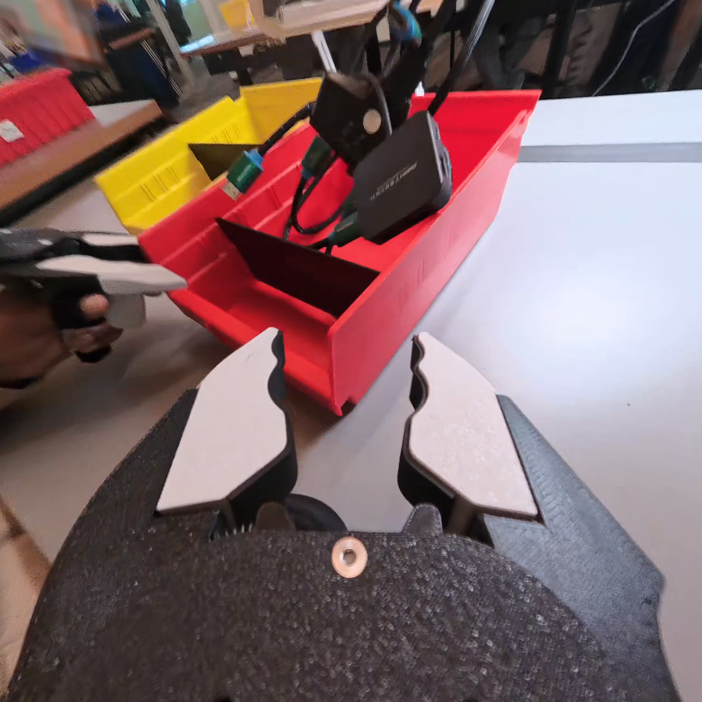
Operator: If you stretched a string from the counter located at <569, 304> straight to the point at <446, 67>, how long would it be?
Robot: 3720 mm.
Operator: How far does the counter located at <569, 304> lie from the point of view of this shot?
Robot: 240 mm.
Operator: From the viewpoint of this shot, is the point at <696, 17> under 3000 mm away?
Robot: Yes.
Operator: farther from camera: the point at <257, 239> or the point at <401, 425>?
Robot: The point at <257, 239>.
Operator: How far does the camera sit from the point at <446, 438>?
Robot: 76 mm.
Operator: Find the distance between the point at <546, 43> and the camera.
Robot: 1925 mm.
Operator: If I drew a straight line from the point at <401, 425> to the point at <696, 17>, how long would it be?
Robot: 2502 mm.
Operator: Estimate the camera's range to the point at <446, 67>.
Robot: 2773 mm.
